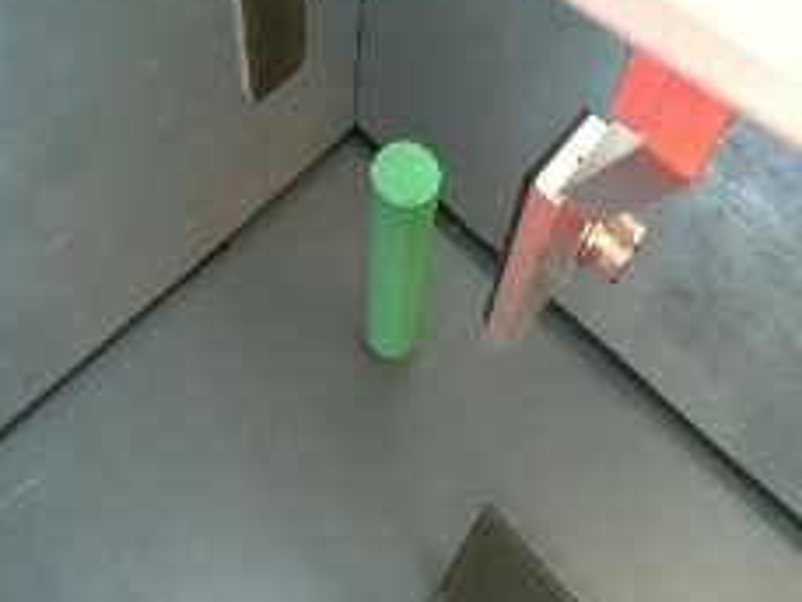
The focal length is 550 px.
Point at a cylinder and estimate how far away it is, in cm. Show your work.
Location: (404, 173)
Endpoints: (369, 247), (428, 250)
Size in pixels = √((428 − 369)² + (250 − 247)²) = 59 px
Real size ≈ 2.9 cm
Distance = focal length × real size ÷ size in pixels = 550 × 2.9 ÷ 59 = 27.0 cm
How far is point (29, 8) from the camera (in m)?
0.297
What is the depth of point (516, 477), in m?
0.295
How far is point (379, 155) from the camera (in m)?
0.261
